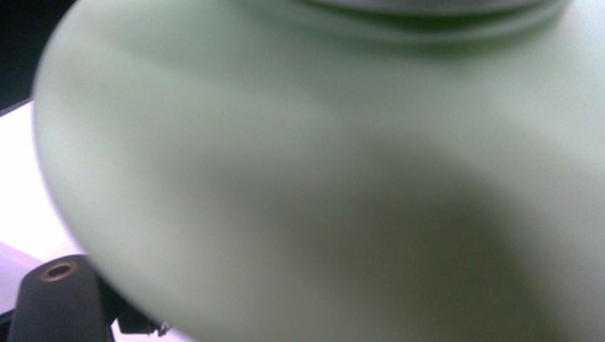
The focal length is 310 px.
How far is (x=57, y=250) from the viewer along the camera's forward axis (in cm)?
26.4

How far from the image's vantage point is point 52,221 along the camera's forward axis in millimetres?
279

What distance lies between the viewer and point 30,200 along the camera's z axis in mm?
290

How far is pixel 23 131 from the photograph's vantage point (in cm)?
33.7

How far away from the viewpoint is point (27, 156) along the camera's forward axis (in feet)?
1.05
